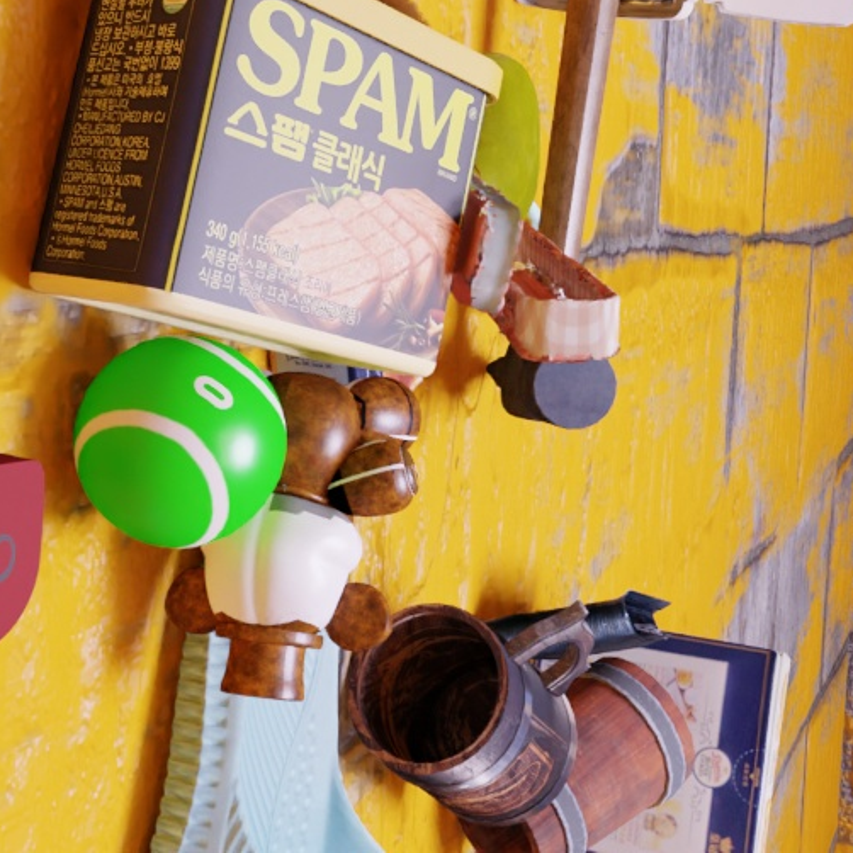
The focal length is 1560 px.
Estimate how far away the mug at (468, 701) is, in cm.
71.4
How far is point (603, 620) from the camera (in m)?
0.851
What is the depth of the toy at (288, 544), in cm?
52.6
